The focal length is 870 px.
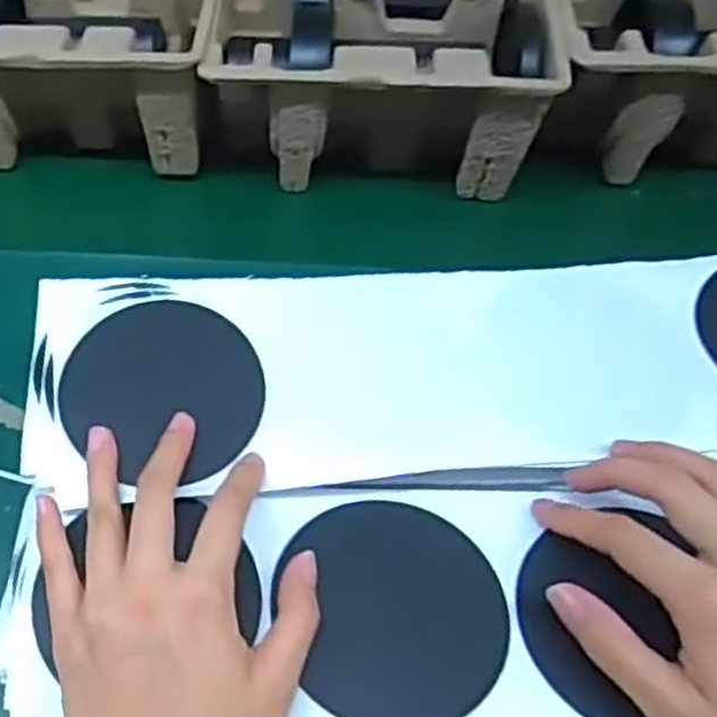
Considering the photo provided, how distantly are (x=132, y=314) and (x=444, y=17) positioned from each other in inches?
13.21

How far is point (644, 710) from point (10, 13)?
586 mm

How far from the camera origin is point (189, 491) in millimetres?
349

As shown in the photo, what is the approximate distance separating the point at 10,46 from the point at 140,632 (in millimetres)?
395

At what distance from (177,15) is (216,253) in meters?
0.181

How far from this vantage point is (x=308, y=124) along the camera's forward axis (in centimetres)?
57.6

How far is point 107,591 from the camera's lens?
0.320 metres

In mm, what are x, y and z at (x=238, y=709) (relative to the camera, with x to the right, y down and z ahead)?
(-47, 128, 311)

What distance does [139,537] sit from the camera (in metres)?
0.334

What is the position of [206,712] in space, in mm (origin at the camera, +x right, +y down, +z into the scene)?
(-58, 129, 307)

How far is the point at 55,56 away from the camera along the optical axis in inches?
20.45

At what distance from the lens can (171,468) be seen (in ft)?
1.167

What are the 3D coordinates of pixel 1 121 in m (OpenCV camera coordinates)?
(-0.254, -0.167, 0.571)

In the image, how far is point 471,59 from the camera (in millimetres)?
557

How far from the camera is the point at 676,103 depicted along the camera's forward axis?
59.6 cm

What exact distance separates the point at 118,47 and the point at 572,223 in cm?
35.2

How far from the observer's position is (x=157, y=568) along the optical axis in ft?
1.062
